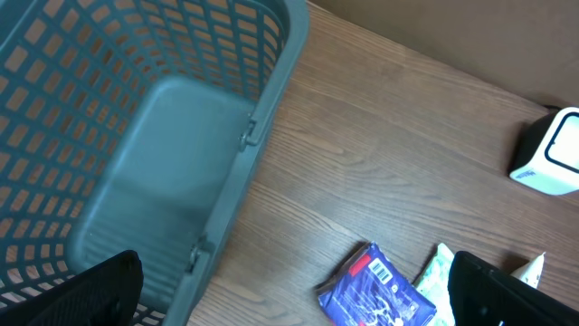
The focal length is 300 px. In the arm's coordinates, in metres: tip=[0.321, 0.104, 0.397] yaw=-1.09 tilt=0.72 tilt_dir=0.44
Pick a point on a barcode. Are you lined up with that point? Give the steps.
Barcode: pixel (376, 266)
Spot straight below the gripper: (279, 248)
Gap right in the picture ~ 0.141 m
Gap up in the picture ~ -0.024 m
Picture right, in the arm's axes = (cos(yaw), sin(yaw)) = (cos(-1.09), sin(-1.09)) = (0.462, -0.887)
Picture up, in the arm's axes = (-sin(yaw), cos(yaw)) = (0.887, 0.462)
Move = gap right * picture right + gap up * picture up = 0.141 * (0.462, -0.887) + (-0.024) * (0.887, 0.462) = (0.044, -0.136) m
New position = tip + move = (0.321, 0.104) + (0.044, -0.136) = (0.365, -0.032) m
Length of the move = sqrt(0.044**2 + (-0.136)**2) = 0.143 m
Lined up (within 0.02 m)? 0.143 >= 0.02, so no
